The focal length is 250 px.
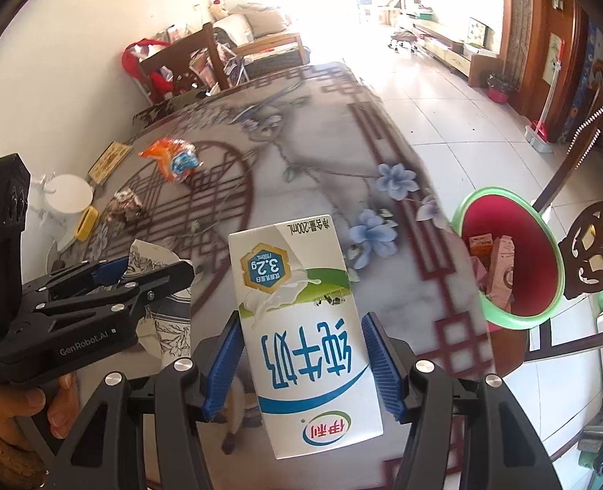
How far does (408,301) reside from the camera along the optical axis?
229 millimetres

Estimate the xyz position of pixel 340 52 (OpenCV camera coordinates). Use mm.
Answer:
(462, -2349, 2339)

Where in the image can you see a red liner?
[536, 260]

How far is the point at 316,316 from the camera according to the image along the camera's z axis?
0.100 m

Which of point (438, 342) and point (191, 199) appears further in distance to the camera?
point (191, 199)

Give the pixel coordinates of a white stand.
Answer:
(65, 201)

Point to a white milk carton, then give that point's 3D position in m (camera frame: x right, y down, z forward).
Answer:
[302, 339], at (0.001, 0.039, 0.097)

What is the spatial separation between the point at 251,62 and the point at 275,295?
2.248m

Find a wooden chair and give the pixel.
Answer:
[595, 250]

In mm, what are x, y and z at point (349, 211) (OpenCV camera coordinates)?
(58, -41, 295)

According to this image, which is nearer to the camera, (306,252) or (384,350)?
(384,350)

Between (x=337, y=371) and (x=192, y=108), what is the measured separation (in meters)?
0.741

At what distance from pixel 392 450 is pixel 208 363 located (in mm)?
206

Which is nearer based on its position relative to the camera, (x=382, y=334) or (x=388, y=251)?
(x=382, y=334)

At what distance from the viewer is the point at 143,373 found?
9.85 inches

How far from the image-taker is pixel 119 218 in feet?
1.274

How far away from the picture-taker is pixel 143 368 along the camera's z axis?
0.830 feet

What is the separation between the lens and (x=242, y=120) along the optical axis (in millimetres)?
464

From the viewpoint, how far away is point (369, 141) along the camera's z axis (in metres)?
0.350

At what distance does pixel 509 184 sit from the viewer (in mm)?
1060

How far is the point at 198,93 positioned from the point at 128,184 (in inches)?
18.11
